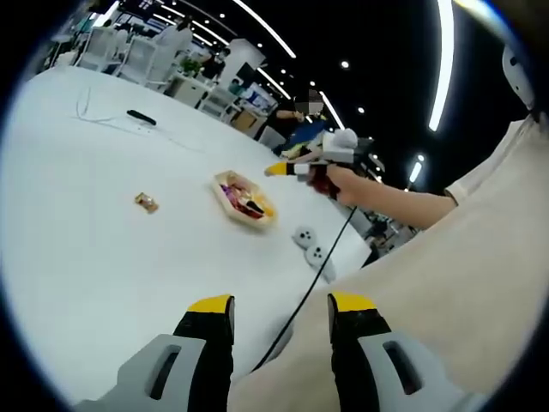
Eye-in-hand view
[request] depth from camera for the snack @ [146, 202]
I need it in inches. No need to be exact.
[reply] The camera is 10 inches from the snack @ [146, 202].
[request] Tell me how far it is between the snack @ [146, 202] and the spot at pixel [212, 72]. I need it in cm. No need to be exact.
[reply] About 411 centimeters.
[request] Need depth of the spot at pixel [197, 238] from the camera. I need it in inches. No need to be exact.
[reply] Approximately 12 inches.
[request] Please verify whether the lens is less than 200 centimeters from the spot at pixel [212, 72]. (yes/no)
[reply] no
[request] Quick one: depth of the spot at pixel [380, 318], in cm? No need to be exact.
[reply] The depth is 7 centimeters.
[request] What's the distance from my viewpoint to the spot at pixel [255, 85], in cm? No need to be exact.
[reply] 427 centimeters from the camera.
